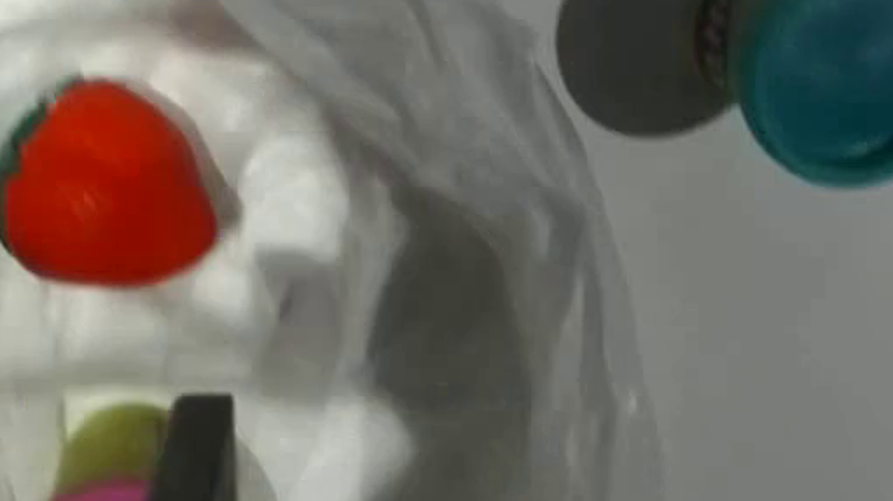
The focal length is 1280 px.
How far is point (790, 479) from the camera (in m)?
0.367
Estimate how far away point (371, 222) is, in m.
0.313
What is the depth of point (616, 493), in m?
0.292
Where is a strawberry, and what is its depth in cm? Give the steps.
Pixel: (105, 219)
Endpoints: (59, 87), (128, 287)
Span in pixels = sqrt((128 - 59)^2 + (287 - 87)^2) = 212 px
Actual span ≈ 4.6 cm
Distance = focal length * actual span / span in pixels = 1280 * 4.6 / 212 = 27.8 cm
